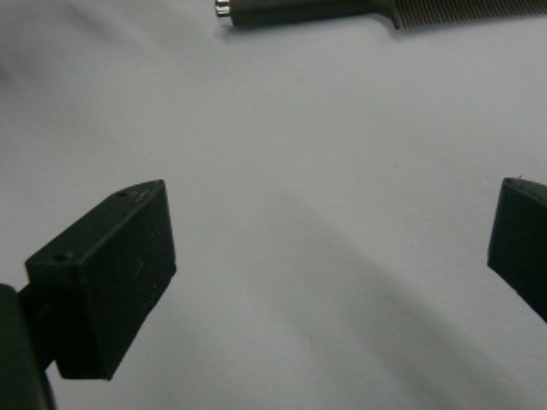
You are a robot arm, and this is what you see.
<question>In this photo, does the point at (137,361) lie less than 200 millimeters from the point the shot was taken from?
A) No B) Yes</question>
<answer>B</answer>
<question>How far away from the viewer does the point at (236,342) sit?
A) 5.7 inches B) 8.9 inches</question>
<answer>A</answer>
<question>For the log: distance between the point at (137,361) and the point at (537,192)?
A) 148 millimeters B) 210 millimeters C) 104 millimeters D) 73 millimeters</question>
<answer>A</answer>
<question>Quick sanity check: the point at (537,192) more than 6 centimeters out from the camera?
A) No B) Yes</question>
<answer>B</answer>
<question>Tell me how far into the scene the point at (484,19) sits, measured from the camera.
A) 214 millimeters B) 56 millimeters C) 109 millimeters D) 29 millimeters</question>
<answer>A</answer>
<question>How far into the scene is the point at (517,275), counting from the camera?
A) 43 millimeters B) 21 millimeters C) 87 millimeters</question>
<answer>C</answer>
